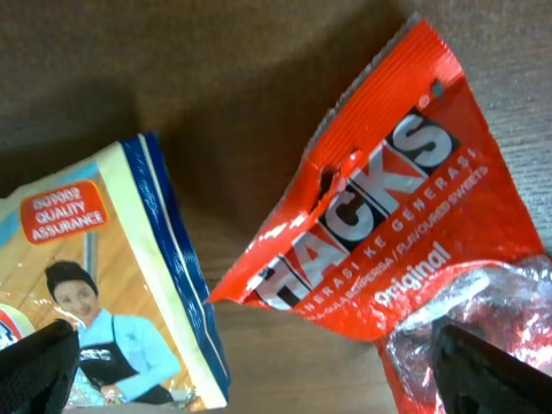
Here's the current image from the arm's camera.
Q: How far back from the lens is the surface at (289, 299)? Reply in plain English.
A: Maybe 14 cm.
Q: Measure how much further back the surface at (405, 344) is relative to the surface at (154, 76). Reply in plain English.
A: 3 cm behind.
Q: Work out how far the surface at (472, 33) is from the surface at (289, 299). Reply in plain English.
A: Close to 11 cm.
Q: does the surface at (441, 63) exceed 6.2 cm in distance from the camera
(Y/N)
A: Y
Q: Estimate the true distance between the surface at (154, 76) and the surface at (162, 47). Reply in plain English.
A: Estimated: 1 cm.
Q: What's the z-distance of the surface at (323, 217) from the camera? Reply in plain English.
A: Roughly 14 cm from the viewpoint.
